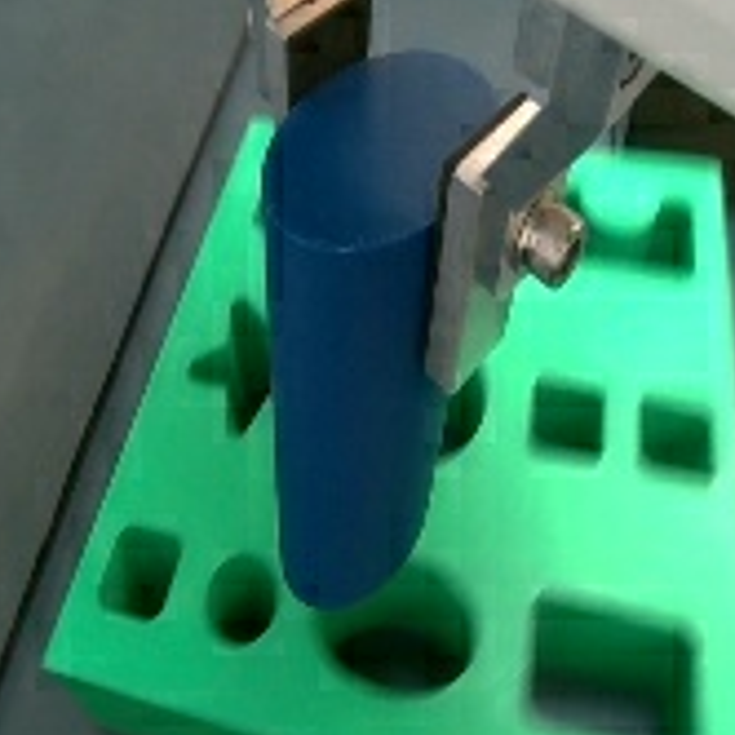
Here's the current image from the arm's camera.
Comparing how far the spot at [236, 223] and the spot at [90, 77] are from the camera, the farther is the spot at [90, 77].
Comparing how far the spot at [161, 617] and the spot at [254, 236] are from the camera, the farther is the spot at [254, 236].
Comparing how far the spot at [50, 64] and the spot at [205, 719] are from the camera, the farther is the spot at [50, 64].
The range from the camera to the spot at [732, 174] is 36.5 centimeters.
